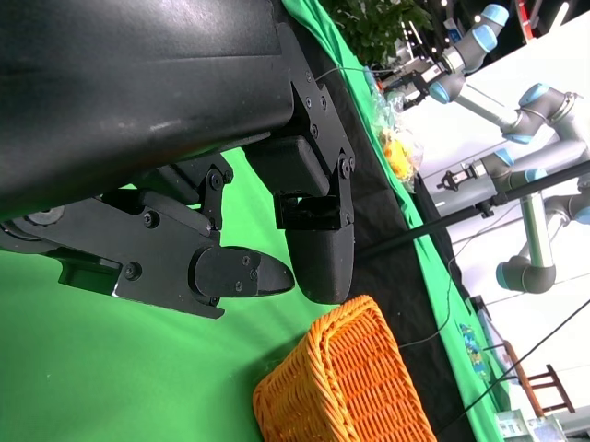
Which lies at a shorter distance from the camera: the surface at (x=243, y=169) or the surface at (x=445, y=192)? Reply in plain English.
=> Between the surface at (x=243, y=169) and the surface at (x=445, y=192), the one more in the foreground is the surface at (x=243, y=169).
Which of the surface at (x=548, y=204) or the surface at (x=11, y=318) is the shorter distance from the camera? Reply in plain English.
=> Out of the surface at (x=548, y=204) and the surface at (x=11, y=318), closest to the camera is the surface at (x=11, y=318).
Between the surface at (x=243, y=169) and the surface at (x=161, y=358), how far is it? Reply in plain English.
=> The distance separating the surface at (x=161, y=358) and the surface at (x=243, y=169) is roughly 0.250 m.
